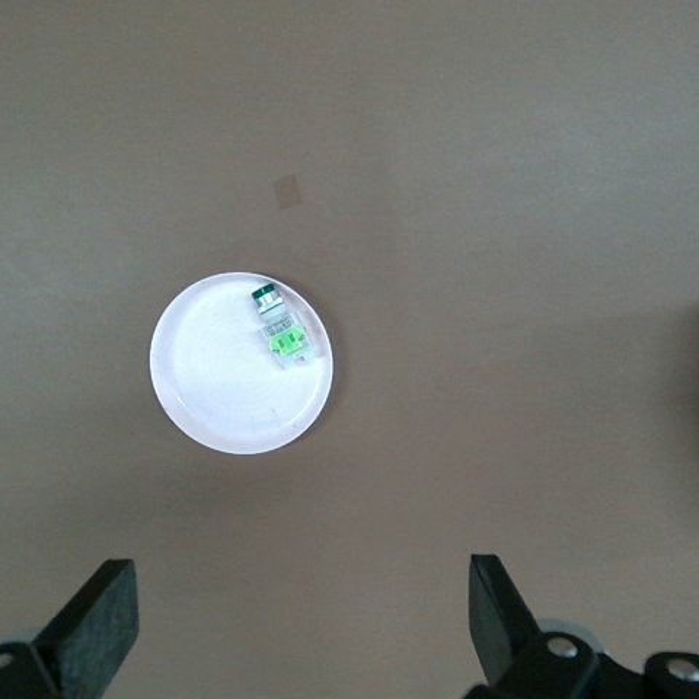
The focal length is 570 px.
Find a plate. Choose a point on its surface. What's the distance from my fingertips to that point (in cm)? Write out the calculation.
Where the fingertips would meet: pixel (307, 569), depth ≈ 16.4 cm
Plate: pixel (223, 386), depth ≈ 58.6 cm
Ahead = object depth - fingertip depth = 58.6 - 16.4 = 42.2 cm
Right of the fingertips ≈ -11.3 cm
Down from the fingertips ≈ -3.0 cm
Distance = √(ahead² + right² + down²) = √(42.2² + (-11.3)² + (-3.0)²) = 43.8 cm
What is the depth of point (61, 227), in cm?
56.9
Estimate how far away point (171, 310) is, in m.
0.564
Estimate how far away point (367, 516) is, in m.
0.602
